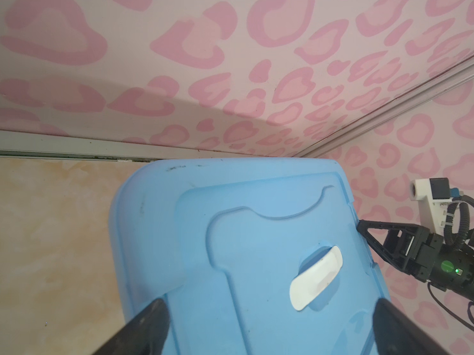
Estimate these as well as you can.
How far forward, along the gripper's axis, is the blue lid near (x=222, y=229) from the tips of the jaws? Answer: 6.5 cm in the pointing direction.
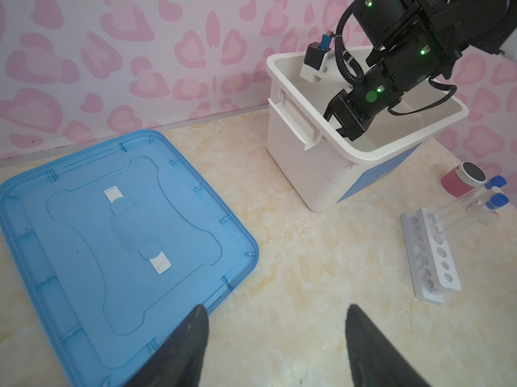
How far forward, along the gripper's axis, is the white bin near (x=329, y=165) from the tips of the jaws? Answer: 23.3 cm in the pointing direction.
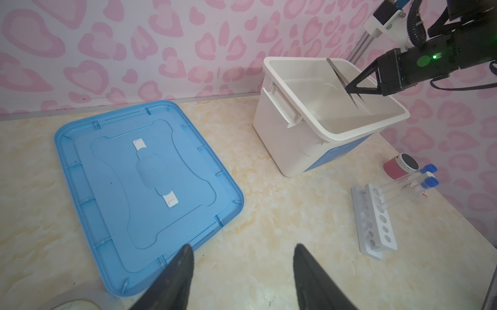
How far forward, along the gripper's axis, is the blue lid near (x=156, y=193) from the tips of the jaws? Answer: 20.3 cm in the pointing direction.
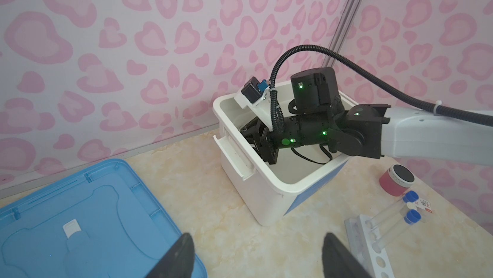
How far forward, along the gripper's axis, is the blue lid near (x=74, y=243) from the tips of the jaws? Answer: 15.7 cm in the pointing direction.
